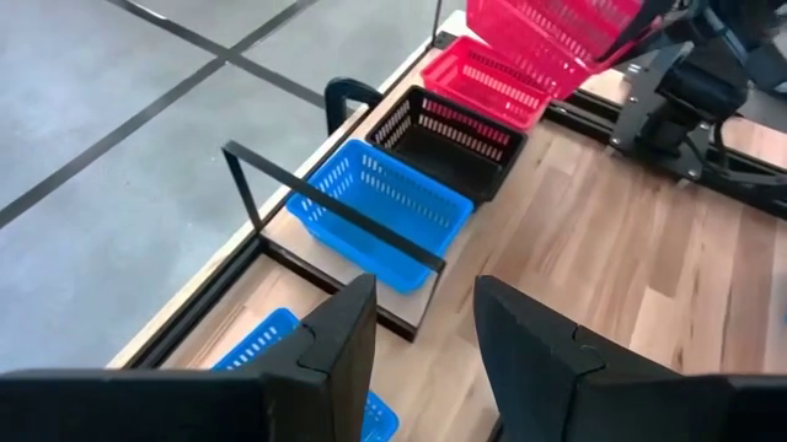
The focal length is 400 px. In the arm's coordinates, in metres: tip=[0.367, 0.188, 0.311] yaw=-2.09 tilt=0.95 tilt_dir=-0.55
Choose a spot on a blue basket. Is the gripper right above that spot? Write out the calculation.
Blue basket: pixel (381, 421)
Where the gripper would land: (397, 427)
Gap right in the image ≈ -0.013 m
Gap up in the image ≈ 0.010 m
Image right, in the arm's axes = (cos(yaw), sin(yaw)) = (cos(-2.09), sin(-2.09)) = (-0.496, -0.868)
Image up, in the arm's axes = (-sin(yaw), cos(yaw)) = (0.868, -0.496)
Move = gap right × image right + gap up × image up = -0.013 × (-0.496, -0.868) + 0.010 × (0.868, -0.496) = (0.015, 0.006) m
New position = tip + move = (0.367, 0.188) + (0.015, 0.006) = (0.382, 0.194) m
Distance to move = √(0.015² + 0.006²) = 0.016 m
Lined up (within 0.02 m)? 0.016 < 0.02, so yes
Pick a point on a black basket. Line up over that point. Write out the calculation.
Black basket: pixel (446, 140)
Where the gripper would land: (397, 427)
Gap right in the image ≈ 0.066 m
Gap up in the image ≈ 0.336 m
Image right, in the arm's axes = (cos(yaw), sin(yaw)) = (cos(-2.09), sin(-2.09)) = (-0.496, -0.868)
Image up, in the arm's axes = (-sin(yaw), cos(yaw)) = (0.868, -0.496)
Move = gap right × image right + gap up × image up = 0.066 × (-0.496, -0.868) + 0.336 × (0.868, -0.496) = (0.259, -0.224) m
New position = tip + move = (0.367, 0.188) + (0.259, -0.224) = (0.626, -0.036) m
Distance to move = √(0.259² + (-0.224)²) = 0.342 m
Lined up already (within 0.02 m)? 0.342 ≥ 0.02, so no
